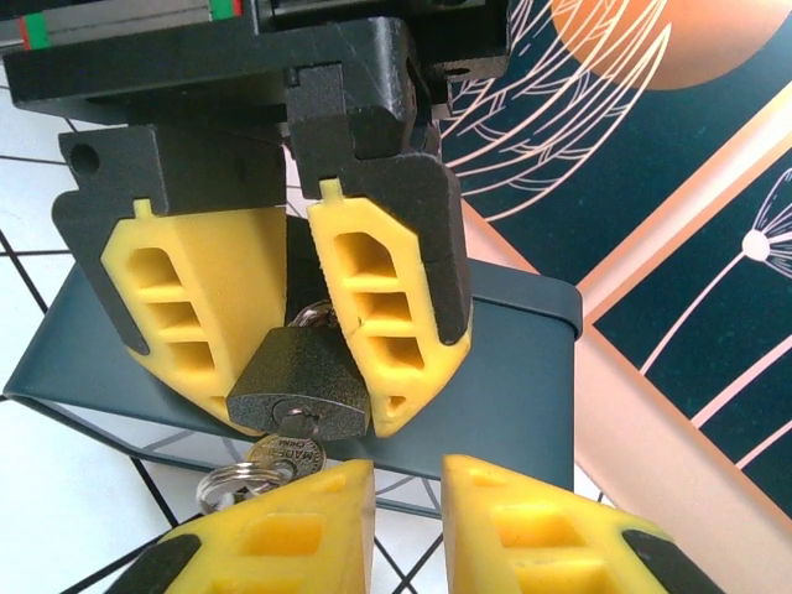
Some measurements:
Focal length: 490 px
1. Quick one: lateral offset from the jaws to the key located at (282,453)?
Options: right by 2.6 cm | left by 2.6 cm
left by 2.6 cm
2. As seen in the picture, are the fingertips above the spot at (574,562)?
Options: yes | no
yes
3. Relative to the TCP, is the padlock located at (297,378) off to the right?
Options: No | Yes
No
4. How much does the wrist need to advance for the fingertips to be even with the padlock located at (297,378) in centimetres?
2.2 cm
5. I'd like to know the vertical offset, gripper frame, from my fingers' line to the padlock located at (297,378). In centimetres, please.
Up by 0.9 cm
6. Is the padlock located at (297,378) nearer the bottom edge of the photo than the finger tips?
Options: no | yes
no
